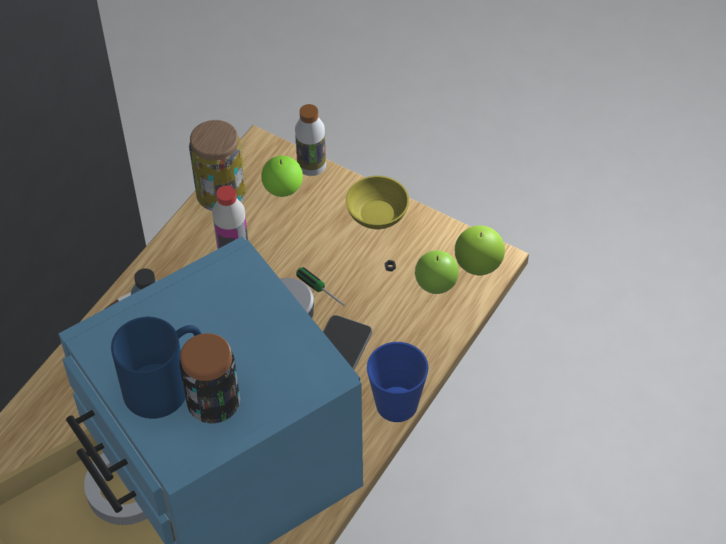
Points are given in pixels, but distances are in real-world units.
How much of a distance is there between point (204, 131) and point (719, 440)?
53.74 inches

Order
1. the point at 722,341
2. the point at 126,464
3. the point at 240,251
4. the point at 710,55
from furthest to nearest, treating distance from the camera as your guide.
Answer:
the point at 710,55
the point at 722,341
the point at 240,251
the point at 126,464

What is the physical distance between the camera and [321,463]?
2.080 meters

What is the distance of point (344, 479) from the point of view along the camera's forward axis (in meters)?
2.158

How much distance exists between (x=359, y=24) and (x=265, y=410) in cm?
210.5

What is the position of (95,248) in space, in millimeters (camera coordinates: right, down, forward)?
(-525, -45, 3009)

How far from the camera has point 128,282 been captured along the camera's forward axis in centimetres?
242.9

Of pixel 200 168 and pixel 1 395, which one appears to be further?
pixel 1 395

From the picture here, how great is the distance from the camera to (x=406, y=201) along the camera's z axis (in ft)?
8.138

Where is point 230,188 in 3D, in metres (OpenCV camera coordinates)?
(-0.203, -0.129, 2.356)

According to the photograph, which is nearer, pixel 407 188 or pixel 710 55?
pixel 407 188

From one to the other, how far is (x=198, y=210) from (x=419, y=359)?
0.504 metres

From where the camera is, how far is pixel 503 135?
3677 mm

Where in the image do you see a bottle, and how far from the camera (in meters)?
(310, 141), 2.486 meters

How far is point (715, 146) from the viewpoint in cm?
365.2

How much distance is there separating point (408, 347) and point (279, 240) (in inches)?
13.90

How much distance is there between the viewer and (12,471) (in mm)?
2147

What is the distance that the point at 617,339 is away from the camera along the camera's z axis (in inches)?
130.91

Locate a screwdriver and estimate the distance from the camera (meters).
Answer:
[313, 282], 2.404 meters
